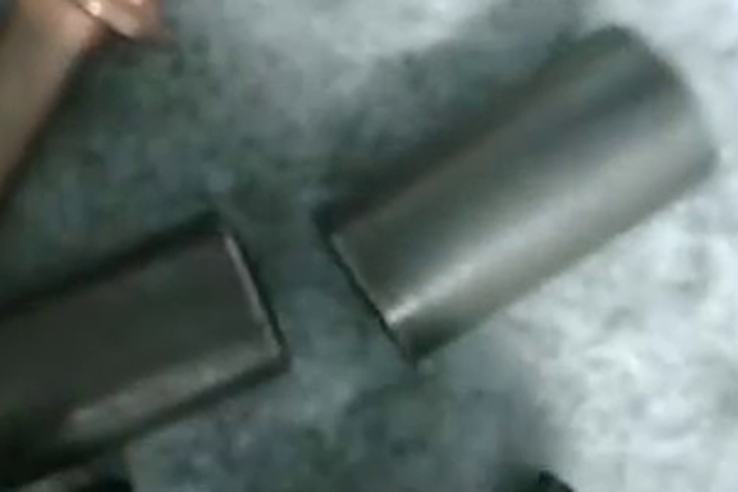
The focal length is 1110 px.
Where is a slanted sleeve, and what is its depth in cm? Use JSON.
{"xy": [109, 348], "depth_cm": 10.2}
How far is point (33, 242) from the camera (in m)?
0.113
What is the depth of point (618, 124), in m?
0.097
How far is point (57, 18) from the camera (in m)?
0.098
